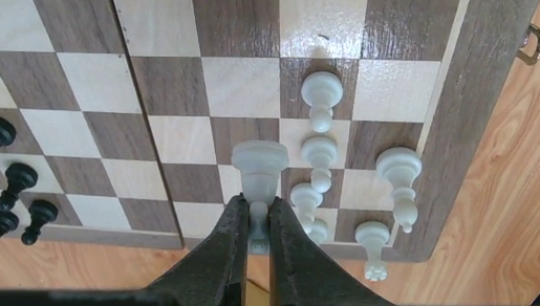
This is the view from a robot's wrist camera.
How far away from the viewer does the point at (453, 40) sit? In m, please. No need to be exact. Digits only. 0.16
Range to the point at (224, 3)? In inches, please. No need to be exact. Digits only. 6
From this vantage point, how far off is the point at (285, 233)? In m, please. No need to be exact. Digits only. 0.11
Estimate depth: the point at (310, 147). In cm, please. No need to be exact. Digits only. 20
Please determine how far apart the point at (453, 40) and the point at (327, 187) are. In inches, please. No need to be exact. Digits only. 3
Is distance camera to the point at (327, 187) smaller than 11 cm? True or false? false
